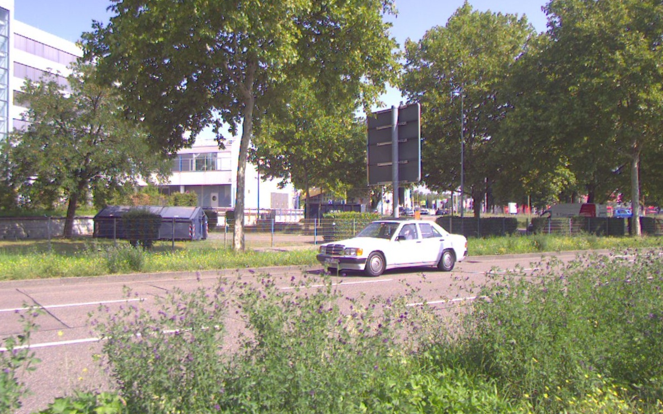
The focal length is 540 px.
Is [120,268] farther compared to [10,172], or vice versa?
[10,172]

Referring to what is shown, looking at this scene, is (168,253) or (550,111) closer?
(168,253)

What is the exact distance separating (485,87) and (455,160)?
501 cm

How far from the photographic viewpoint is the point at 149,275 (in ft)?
39.8

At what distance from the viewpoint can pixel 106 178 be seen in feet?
88.2

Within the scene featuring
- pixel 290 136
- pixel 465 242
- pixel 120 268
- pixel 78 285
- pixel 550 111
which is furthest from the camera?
pixel 290 136

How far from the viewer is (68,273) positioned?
11213 mm

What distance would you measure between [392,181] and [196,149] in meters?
60.8

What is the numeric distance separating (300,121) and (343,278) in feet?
100

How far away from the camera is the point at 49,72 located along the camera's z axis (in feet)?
85.5

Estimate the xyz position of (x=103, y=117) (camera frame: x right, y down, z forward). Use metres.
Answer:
(-11.23, -4.28, 25.51)

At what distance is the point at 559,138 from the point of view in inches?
1204

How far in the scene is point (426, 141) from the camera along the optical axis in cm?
3613

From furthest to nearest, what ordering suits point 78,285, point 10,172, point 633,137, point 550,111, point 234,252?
point 633,137 > point 550,111 > point 10,172 > point 234,252 > point 78,285

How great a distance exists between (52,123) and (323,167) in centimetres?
2237

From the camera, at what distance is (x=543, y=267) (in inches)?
595

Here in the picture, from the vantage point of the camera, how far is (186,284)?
10502 millimetres

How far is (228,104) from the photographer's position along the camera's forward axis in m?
16.7

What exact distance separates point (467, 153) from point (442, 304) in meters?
29.7

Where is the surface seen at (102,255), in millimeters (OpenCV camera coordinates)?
(-5235, 1078, 11877)

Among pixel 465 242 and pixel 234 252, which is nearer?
pixel 234 252

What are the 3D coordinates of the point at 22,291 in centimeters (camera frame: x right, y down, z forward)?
(-561, 149, 925)

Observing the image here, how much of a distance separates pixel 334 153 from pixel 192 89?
74.1 feet
